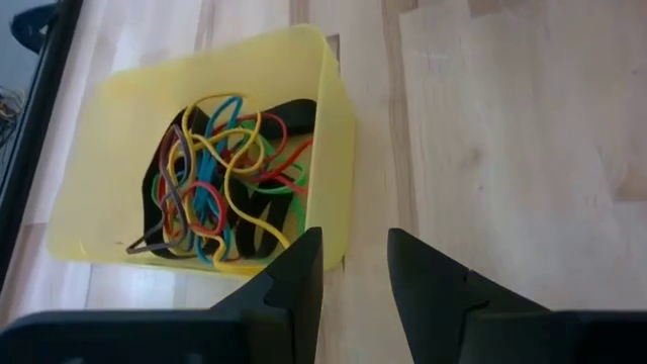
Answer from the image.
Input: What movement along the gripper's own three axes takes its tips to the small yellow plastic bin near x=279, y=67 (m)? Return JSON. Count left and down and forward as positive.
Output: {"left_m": 0.038, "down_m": -0.055, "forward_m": 0.108}
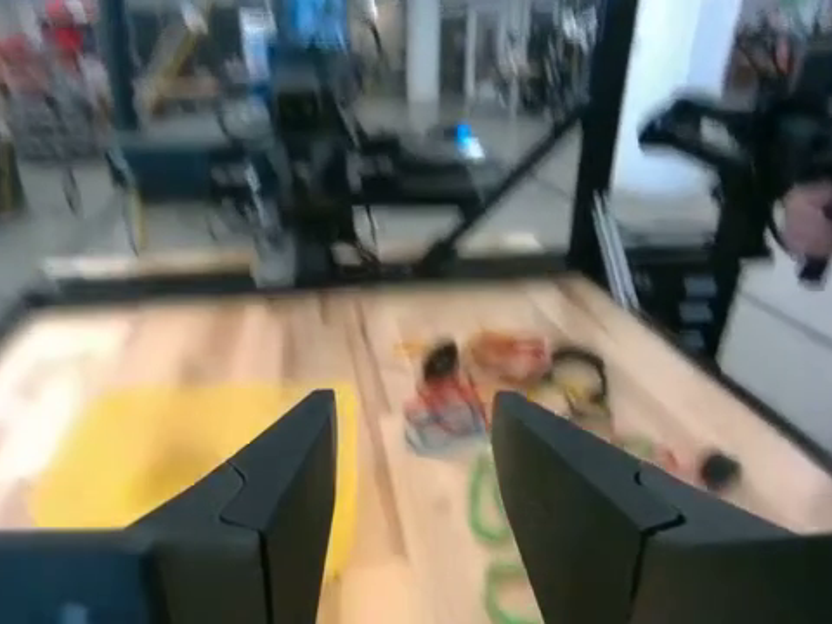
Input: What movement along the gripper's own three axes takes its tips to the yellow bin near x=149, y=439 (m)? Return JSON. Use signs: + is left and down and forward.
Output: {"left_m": 0.153, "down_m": 0.146, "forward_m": 0.222}
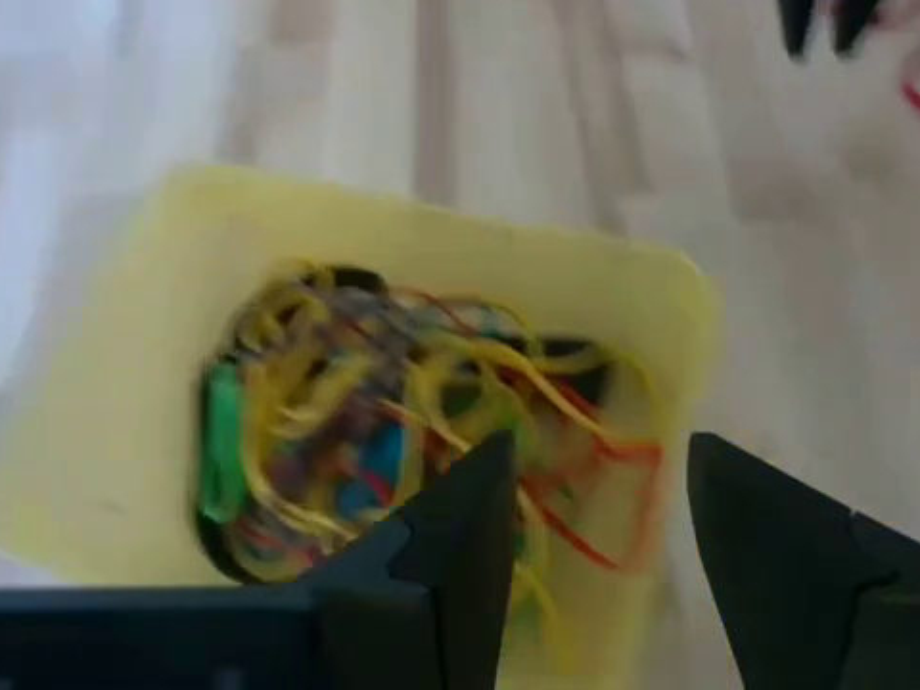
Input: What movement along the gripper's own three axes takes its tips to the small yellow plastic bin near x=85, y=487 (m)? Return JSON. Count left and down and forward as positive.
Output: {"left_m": 0.180, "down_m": 0.069, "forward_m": 0.098}
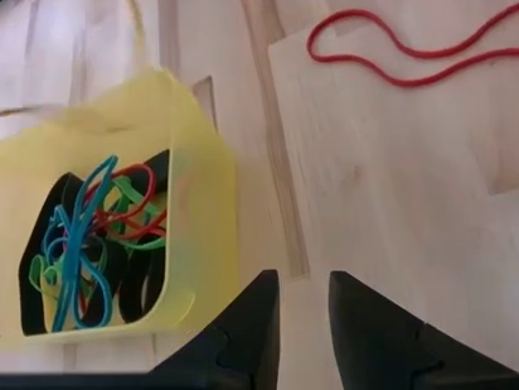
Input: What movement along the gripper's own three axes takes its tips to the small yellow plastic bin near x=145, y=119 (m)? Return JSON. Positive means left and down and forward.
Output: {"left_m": 0.081, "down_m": -0.028, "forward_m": 0.142}
